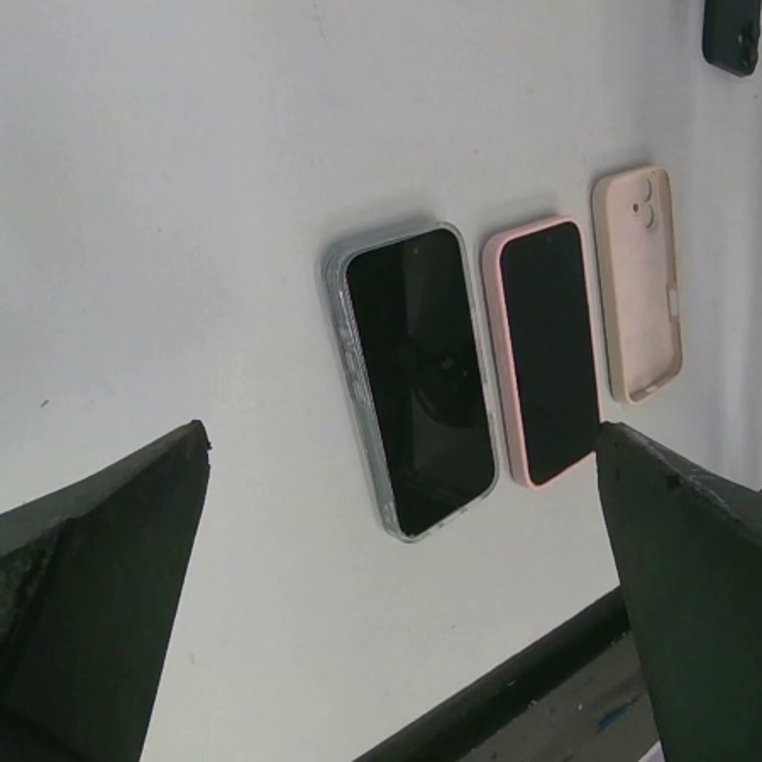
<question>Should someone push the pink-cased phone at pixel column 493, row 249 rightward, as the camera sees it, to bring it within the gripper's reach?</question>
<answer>no</answer>
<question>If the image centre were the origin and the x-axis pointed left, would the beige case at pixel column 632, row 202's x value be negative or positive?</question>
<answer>negative</answer>
